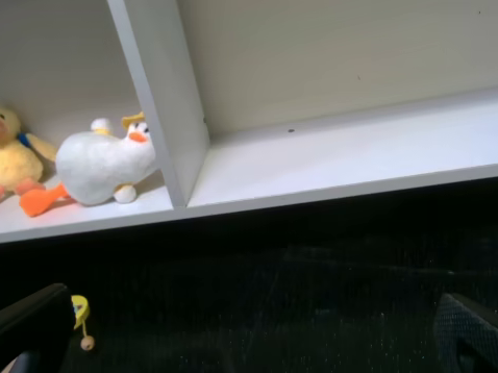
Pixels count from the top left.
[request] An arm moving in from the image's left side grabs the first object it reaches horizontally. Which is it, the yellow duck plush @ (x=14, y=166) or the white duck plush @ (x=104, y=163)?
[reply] The yellow duck plush.
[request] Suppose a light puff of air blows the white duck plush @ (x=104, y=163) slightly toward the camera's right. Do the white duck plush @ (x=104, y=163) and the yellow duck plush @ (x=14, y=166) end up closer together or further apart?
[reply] Further apart.
